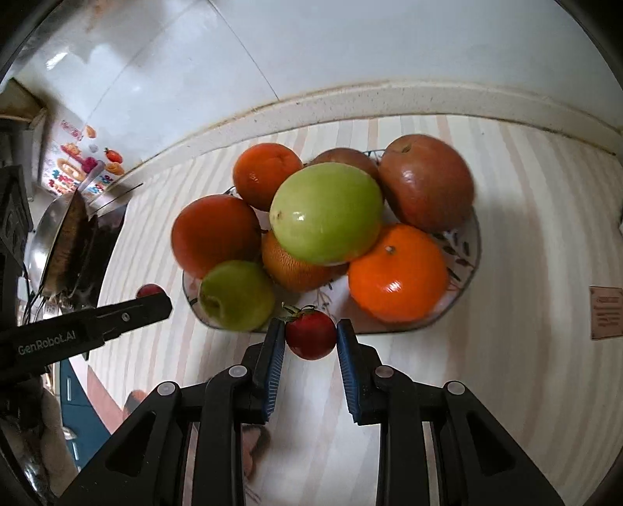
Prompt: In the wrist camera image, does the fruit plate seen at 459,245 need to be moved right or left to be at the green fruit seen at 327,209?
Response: Left.

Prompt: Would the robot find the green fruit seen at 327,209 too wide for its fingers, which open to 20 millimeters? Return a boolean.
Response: True

